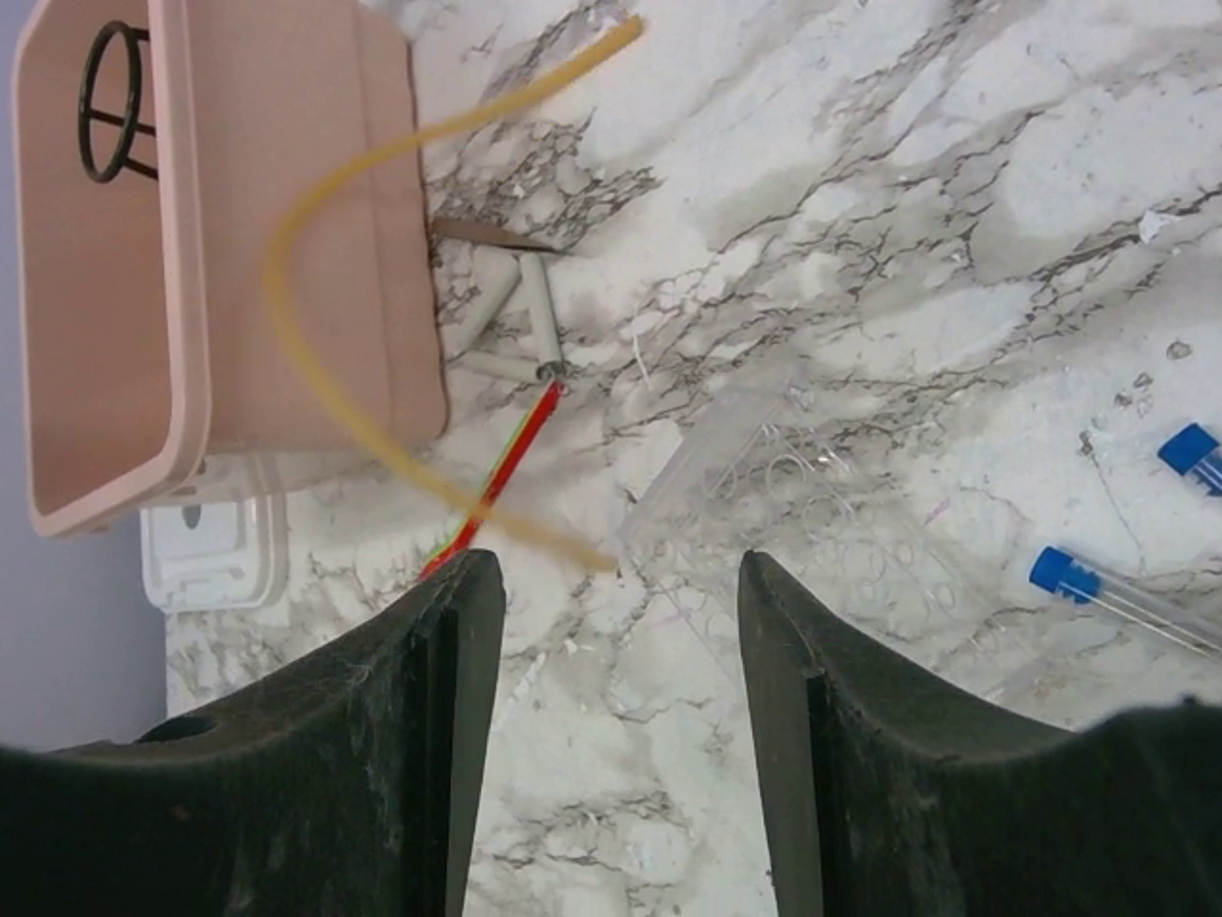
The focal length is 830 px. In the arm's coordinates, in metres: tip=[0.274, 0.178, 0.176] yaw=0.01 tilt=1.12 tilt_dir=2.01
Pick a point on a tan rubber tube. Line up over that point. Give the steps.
Tan rubber tube: pixel (283, 289)
Going straight down, the gripper lands at: (952, 549)
Gap right in the picture ≈ -0.252 m
Gap up in the picture ≈ 0.116 m
Picture right, in the arm's axes = (cos(yaw), sin(yaw)) = (cos(0.01), sin(0.01)) = (1.000, 0.010)
Picture up, in the arm's axes = (-sin(yaw), cos(yaw)) = (-0.010, 1.000)
Move = gap right · picture right + gap up · picture up = -0.252 · (1.000, 0.010) + 0.116 · (-0.010, 1.000) = (-0.253, 0.113) m
New position = tip + move = (0.274, 0.178) + (-0.253, 0.113) = (0.021, 0.291) m
Length of the move = √((-0.253)² + 0.113²) = 0.277 m
Already lined up (within 0.02 m)? 0.277 ≥ 0.02, so no
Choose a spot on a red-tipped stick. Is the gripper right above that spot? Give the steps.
Red-tipped stick: pixel (497, 484)
Going straight down, the gripper lands at: (952, 549)
Gap right in the picture ≈ -0.223 m
Gap up in the picture ≈ 0.032 m
Picture right, in the arm's axes = (cos(yaw), sin(yaw)) = (cos(0.01), sin(0.01)) = (1.000, 0.010)
Picture up, in the arm's axes = (-sin(yaw), cos(yaw)) = (-0.010, 1.000)
Move = gap right · picture right + gap up · picture up = -0.223 · (1.000, 0.010) + 0.032 · (-0.010, 1.000) = (-0.223, 0.030) m
New position = tip + move = (0.274, 0.178) + (-0.223, 0.030) = (0.051, 0.208) m
Length of the move = √((-0.223)² + 0.030²) = 0.225 m
Lined up (within 0.02 m)? 0.225 ≥ 0.02, so no
